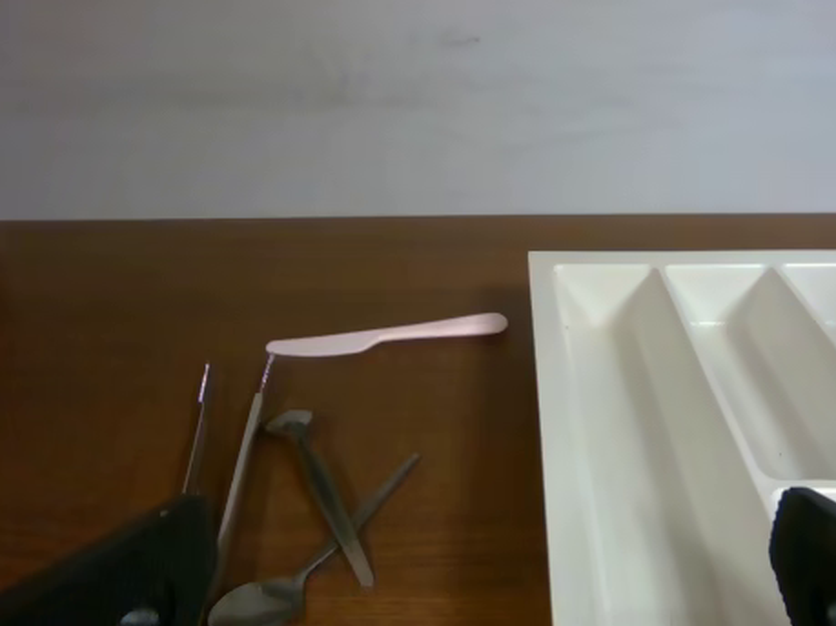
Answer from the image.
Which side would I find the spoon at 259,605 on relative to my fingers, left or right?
Left.

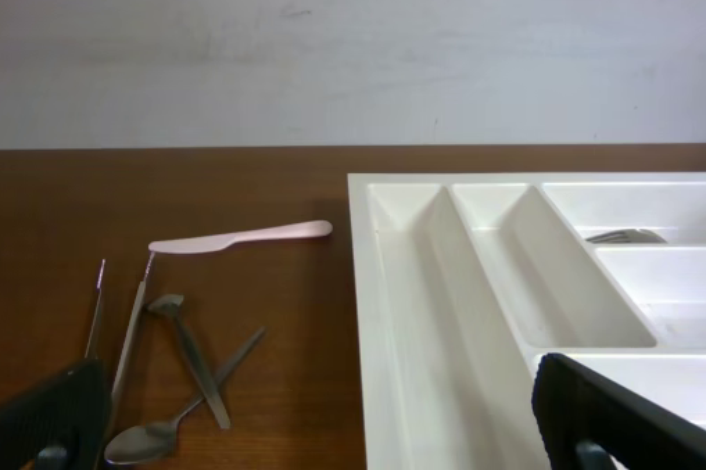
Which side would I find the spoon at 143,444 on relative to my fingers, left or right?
Left.

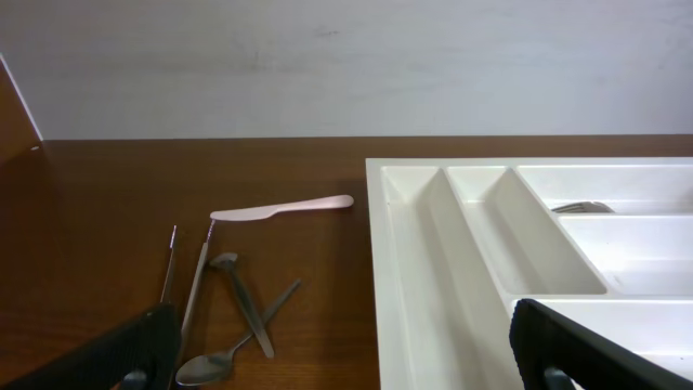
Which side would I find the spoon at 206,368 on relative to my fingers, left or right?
Left.

